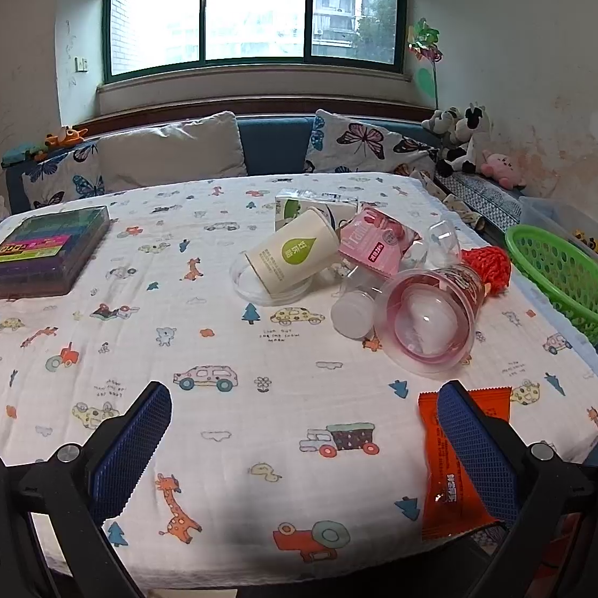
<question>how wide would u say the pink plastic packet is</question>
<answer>2.3 inches</answer>
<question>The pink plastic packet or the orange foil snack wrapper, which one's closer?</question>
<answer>The orange foil snack wrapper</answer>
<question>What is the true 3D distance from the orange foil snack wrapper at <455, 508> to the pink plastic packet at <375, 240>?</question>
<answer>9.0 inches</answer>
